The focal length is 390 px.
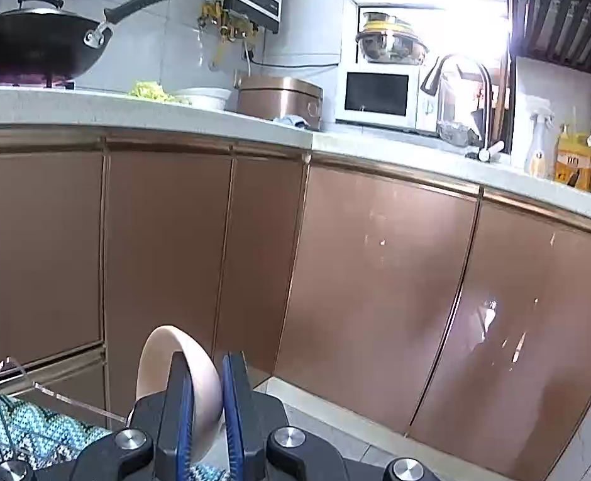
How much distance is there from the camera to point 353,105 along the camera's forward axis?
1.456 metres

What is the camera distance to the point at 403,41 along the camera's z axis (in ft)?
4.284

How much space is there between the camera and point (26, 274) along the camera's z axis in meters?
0.405

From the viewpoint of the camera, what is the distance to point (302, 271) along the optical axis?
1.041 metres

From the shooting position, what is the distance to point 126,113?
0.483 meters

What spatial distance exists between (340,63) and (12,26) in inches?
49.36

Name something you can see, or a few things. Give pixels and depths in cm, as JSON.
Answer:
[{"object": "zigzag knitted cloth", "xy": [62, 438], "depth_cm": 28.6}, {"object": "cream spoon", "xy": [205, 400], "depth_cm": 10.0}, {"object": "white counter", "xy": [24, 104], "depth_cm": 34.9}]

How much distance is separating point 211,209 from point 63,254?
1.013ft

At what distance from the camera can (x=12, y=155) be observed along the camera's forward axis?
35.6 cm

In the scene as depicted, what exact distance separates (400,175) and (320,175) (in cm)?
20.9

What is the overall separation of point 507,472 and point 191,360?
3.577 ft

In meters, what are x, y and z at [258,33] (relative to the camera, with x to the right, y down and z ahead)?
(-0.118, -0.917, 1.537)

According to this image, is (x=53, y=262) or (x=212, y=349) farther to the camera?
(x=212, y=349)

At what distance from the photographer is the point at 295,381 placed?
1.101m

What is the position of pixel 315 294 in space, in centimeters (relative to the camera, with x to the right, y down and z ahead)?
(5.6, 14.4, 103.0)

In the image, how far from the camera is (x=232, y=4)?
1215mm

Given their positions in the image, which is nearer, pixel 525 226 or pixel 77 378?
pixel 77 378

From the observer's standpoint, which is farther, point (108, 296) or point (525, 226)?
point (525, 226)
